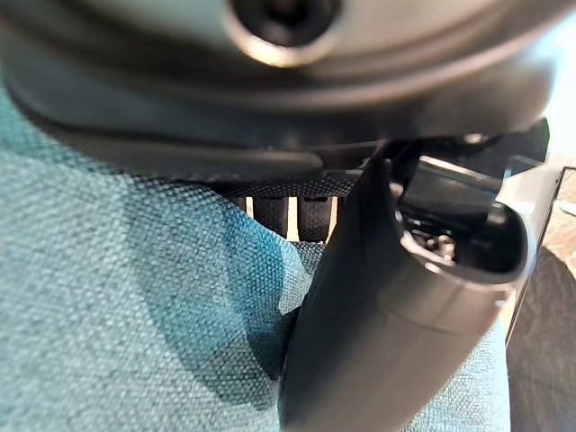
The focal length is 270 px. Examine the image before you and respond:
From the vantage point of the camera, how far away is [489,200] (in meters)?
0.075

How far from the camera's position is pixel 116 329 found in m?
0.080

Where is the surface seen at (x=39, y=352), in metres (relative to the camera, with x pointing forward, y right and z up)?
(0.068, -0.066, -0.032)

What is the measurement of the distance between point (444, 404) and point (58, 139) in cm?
17.3

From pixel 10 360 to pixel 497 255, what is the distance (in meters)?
0.128

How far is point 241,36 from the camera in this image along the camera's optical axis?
0.050 metres

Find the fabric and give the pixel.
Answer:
(135, 297)

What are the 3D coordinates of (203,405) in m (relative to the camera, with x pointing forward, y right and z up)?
(0.087, -0.031, -0.057)

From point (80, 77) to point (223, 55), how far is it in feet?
0.100

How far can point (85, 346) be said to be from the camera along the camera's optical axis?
0.245 feet

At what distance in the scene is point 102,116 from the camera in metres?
0.063

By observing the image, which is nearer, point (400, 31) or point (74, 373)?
point (400, 31)

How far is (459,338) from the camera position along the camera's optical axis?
0.077 m

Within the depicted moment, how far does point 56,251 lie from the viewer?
7.4 cm

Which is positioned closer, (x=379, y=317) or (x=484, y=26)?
(x=484, y=26)

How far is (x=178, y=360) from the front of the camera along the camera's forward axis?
87 mm

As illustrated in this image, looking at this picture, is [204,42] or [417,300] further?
[417,300]

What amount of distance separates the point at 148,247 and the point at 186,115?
0.047 metres
